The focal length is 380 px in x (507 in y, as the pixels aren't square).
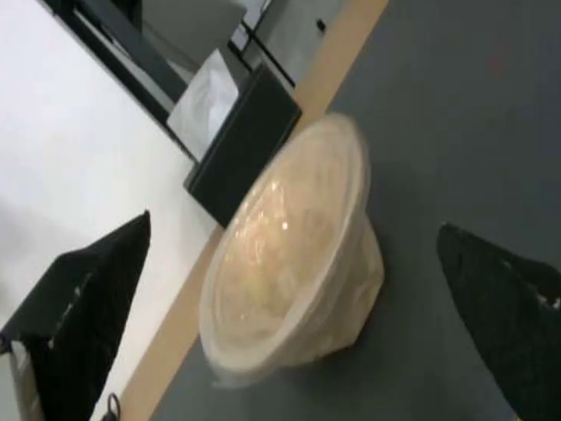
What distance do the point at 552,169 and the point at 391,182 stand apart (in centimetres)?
11.9

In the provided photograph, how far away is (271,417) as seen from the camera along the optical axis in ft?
0.895

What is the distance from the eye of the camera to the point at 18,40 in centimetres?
62.9

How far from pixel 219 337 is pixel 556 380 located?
0.192 m

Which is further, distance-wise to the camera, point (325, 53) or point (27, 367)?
point (325, 53)

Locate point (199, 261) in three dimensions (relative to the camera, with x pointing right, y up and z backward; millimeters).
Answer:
(-156, -74, -709)

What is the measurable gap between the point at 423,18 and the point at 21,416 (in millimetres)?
443

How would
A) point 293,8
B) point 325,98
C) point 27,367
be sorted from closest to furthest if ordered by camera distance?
point 27,367
point 325,98
point 293,8

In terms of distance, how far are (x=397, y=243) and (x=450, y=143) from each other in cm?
6.5

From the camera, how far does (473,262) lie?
0.107 metres

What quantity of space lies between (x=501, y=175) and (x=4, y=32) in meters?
0.749

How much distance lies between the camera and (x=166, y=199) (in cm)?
71.9

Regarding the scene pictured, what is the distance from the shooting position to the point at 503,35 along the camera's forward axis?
28.4cm

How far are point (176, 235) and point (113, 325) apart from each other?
2.132 feet

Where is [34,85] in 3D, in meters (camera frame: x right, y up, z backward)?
(-0.431, 0.164, -0.640)

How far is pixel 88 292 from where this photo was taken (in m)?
0.085

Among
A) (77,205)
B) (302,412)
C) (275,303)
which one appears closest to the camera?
(302,412)

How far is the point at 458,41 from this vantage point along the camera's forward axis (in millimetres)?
330

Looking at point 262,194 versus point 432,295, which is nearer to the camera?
point 432,295

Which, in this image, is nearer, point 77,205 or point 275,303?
point 275,303

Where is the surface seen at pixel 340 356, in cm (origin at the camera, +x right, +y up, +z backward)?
(3.9, -7.3, -24.6)

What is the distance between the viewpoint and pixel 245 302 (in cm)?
29.2

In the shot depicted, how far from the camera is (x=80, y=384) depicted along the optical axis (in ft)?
0.267
